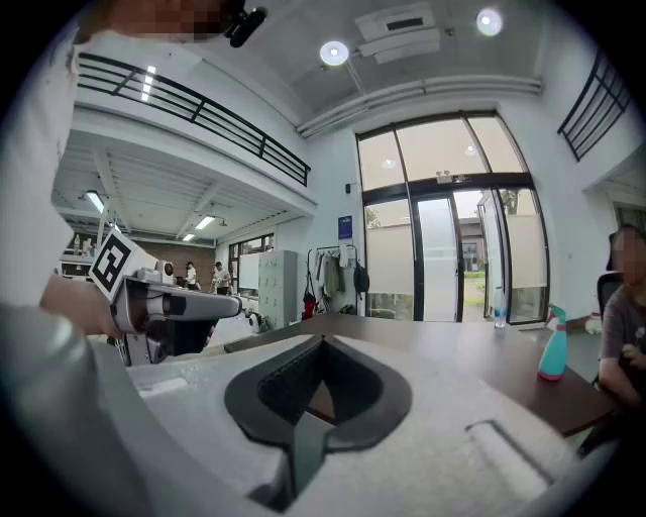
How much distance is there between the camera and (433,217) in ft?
7.59

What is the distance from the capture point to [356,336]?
67.6 centimetres

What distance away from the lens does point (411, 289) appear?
2.46 metres

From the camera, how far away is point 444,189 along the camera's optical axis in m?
2.14

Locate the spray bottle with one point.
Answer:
[553, 349]

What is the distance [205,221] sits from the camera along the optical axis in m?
2.86

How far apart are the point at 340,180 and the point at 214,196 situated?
8.483 ft

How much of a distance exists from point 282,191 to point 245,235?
310.0cm

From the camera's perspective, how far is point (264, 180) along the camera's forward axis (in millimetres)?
2143

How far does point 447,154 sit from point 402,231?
5.976 feet

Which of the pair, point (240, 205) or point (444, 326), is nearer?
point (444, 326)

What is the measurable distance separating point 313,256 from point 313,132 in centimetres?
323.4

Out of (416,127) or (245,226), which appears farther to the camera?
(245,226)

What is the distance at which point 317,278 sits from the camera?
8.395 feet

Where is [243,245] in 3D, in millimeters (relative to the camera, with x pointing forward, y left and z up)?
(5098, 2949, 478)

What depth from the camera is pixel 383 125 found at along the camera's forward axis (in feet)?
9.16

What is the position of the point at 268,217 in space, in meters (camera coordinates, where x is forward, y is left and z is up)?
(3.953, 1.551, 1.136)
